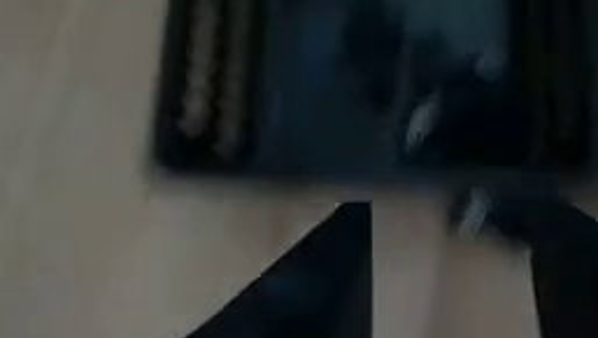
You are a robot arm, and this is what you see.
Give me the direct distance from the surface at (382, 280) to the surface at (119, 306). Roughly 3.1 in.
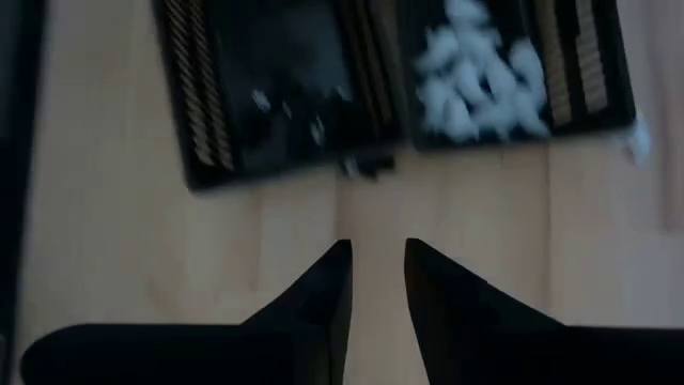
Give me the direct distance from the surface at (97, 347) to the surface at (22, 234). Roughly 9.8 in.
